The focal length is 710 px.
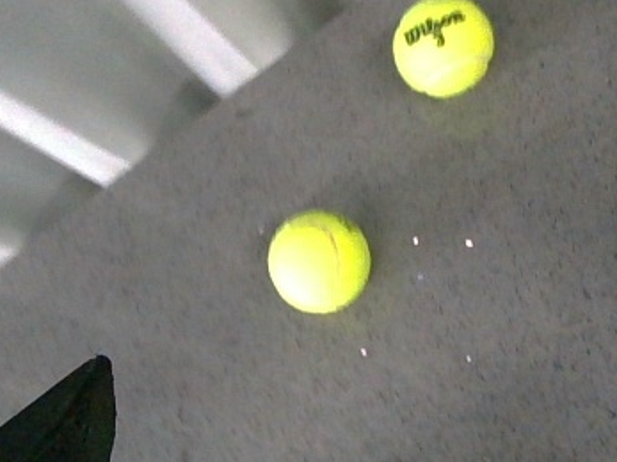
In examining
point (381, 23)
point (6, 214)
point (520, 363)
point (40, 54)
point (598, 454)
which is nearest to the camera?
point (598, 454)

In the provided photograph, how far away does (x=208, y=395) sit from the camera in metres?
0.504

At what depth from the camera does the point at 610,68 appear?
19.01 inches

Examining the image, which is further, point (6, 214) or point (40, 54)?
point (6, 214)

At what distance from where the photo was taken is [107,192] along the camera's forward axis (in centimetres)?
61.8

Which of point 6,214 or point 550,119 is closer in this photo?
point 550,119

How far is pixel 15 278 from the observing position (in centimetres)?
62.1

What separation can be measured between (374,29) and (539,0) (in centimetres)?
13.0

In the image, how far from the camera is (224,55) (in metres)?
0.572

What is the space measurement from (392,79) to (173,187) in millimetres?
199

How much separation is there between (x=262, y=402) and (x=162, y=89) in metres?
0.276

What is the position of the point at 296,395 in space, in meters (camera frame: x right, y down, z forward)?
(-0.008, 0.111, 0.478)

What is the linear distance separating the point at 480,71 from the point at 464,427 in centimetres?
24.0

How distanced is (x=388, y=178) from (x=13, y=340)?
340 mm

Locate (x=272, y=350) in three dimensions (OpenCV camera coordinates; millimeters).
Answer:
(-24, 84, 498)

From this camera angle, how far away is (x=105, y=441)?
0.328 feet

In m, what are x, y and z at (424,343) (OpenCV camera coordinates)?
(0.075, 0.073, 0.458)

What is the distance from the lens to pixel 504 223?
0.469 metres

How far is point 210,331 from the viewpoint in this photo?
524 millimetres

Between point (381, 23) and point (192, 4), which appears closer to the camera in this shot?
point (192, 4)

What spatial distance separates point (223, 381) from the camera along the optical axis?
0.504 meters

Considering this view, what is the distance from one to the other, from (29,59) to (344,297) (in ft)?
0.905

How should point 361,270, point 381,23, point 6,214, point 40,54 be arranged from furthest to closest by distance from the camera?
point 6,214 → point 381,23 → point 40,54 → point 361,270
